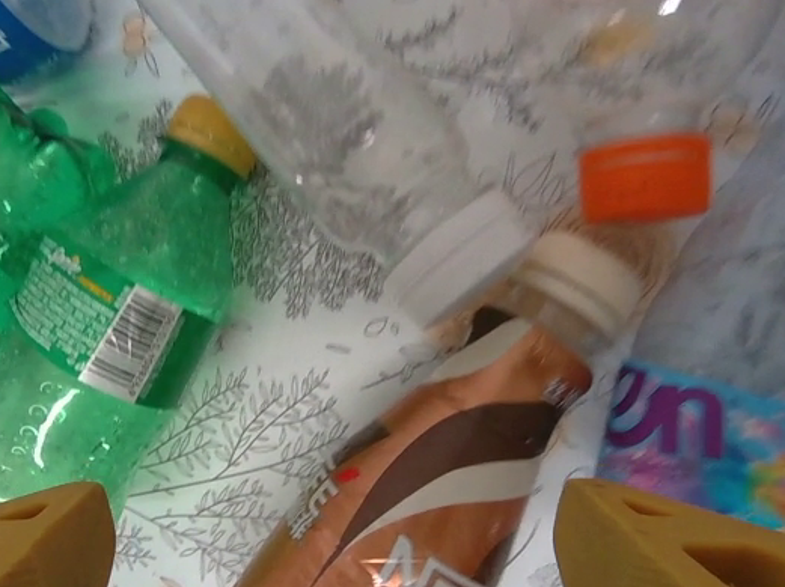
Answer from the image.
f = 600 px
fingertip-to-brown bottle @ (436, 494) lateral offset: 2.5 centimeters right
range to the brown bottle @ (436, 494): 14.6 centimeters
